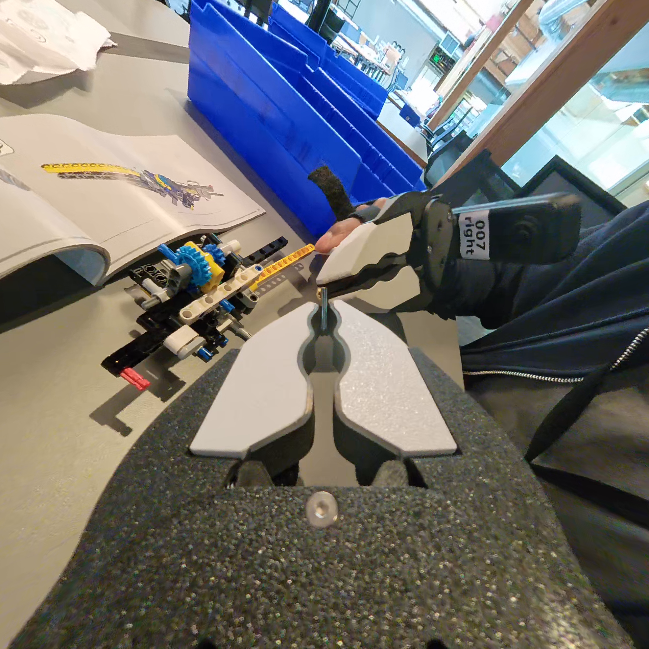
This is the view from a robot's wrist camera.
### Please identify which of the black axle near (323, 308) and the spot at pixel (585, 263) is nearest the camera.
black axle near (323, 308)

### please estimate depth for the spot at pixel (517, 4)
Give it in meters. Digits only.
3.827

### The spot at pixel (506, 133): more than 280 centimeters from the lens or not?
No

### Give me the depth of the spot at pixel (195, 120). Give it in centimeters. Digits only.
34.7

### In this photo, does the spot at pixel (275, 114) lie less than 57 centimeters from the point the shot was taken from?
Yes

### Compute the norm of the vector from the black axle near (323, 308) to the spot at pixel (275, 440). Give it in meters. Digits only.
0.074

